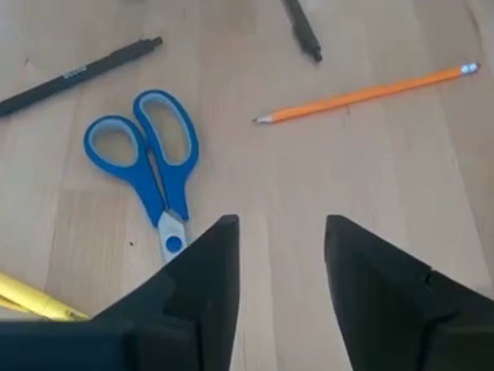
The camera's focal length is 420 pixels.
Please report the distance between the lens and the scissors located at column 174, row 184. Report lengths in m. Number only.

0.283

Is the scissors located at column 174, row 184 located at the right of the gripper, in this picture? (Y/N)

N

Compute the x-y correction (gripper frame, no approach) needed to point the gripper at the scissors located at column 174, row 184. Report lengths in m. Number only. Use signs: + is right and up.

[-0.059, -0.052]

